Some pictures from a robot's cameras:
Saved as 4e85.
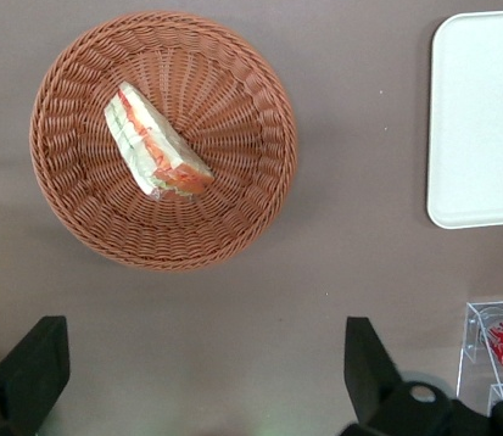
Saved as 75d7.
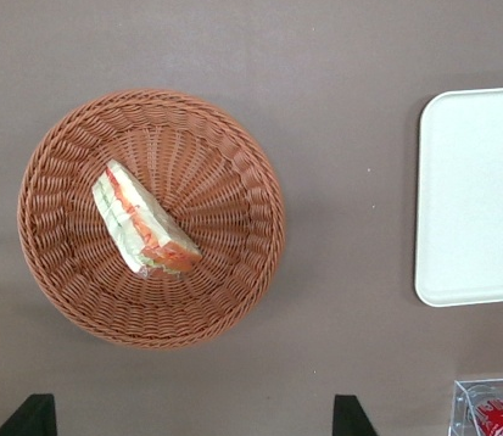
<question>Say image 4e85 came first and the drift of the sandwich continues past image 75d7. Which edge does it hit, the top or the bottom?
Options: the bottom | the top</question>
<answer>the bottom</answer>
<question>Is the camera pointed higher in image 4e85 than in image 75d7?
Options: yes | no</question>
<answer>no</answer>
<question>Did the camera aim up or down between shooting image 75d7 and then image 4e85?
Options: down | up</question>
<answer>down</answer>
